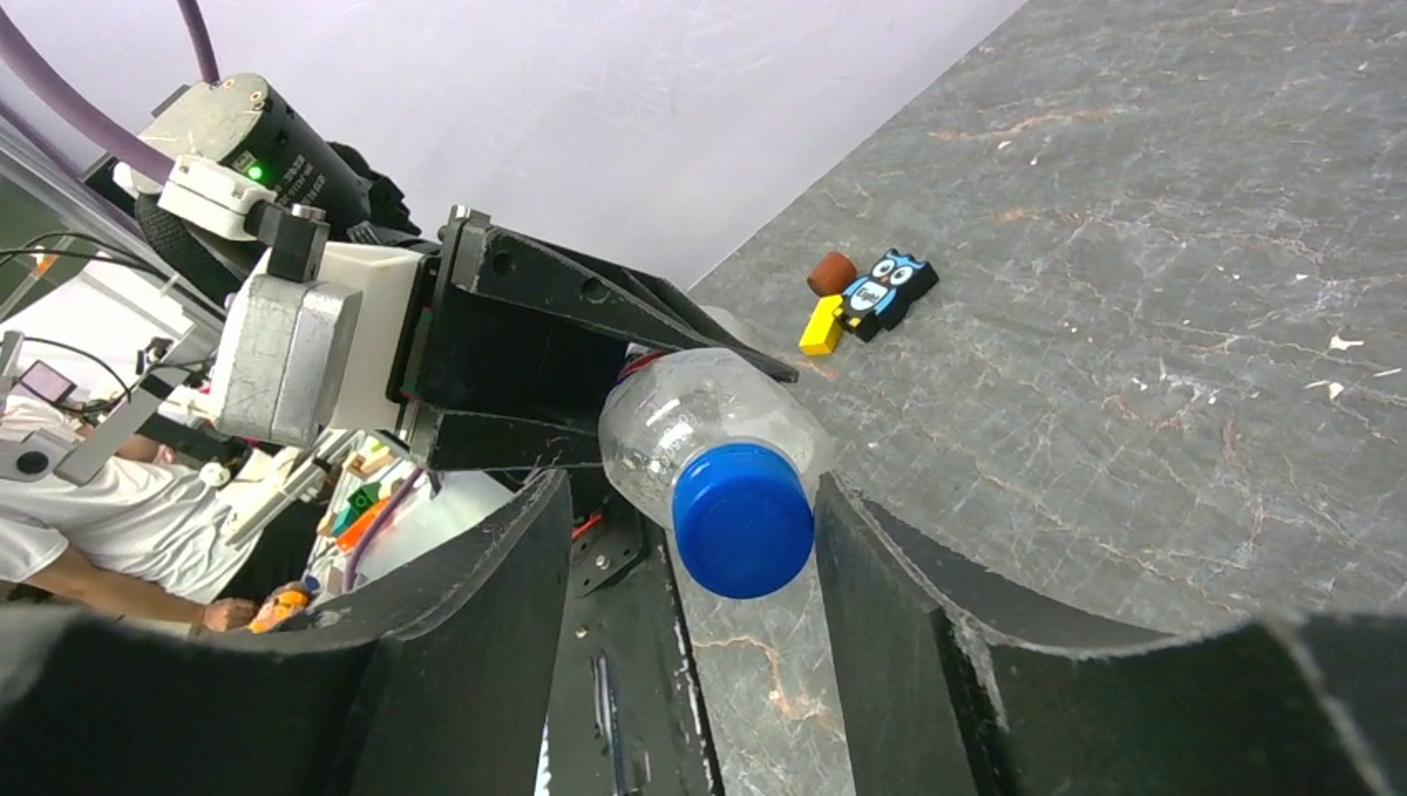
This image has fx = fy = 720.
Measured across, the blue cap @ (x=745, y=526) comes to 2.8 centimetres.
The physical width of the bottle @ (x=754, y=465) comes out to 5.1 centimetres.
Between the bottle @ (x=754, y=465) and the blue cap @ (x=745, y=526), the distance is 1.3 centimetres.
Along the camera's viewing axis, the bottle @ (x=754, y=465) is 15.1 centimetres out.
